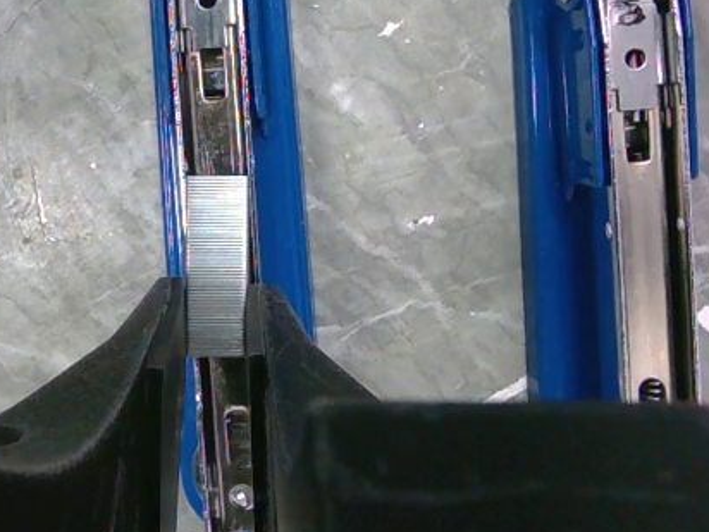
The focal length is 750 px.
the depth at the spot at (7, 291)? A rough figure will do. It's 18 centimetres away.
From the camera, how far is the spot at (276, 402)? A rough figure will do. 9 centimetres, roughly.
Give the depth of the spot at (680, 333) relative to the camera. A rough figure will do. I'd estimate 17 centimetres.
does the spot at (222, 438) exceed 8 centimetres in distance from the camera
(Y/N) Y.
